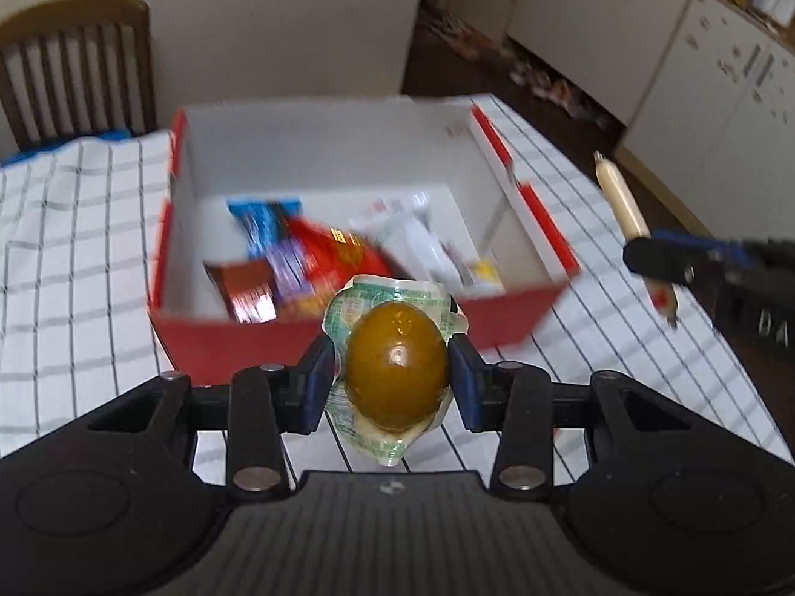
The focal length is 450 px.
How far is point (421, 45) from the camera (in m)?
2.53
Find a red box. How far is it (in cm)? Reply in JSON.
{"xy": [336, 154], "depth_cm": 42.6}
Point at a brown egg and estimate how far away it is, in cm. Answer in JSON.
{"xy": [396, 364], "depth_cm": 12.1}
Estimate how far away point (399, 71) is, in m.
1.39
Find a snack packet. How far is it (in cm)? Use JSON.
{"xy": [363, 293], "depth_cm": 14.7}
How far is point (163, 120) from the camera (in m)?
1.10
